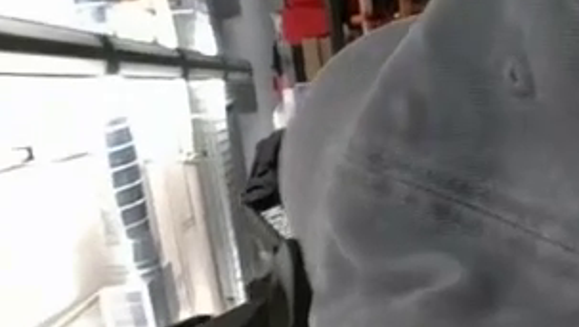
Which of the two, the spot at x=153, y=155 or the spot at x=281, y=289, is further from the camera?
the spot at x=153, y=155
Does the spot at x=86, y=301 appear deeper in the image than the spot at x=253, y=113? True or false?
false
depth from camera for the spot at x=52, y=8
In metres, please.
approx. 4.18 m
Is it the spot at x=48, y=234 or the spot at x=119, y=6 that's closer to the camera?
the spot at x=48, y=234
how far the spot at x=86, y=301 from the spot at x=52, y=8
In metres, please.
approx. 1.80 m
